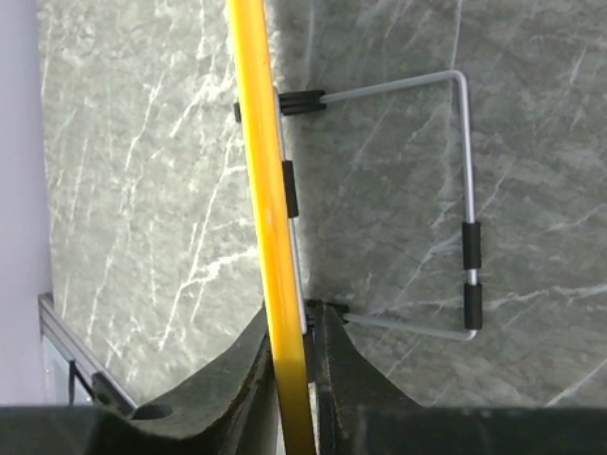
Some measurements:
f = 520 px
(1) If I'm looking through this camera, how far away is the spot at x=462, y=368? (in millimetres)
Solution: I'd say 307 mm.
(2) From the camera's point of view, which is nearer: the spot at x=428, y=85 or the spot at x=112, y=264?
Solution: The closer one is the spot at x=428, y=85.
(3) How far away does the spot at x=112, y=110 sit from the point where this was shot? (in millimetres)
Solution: Maybe 556 mm.
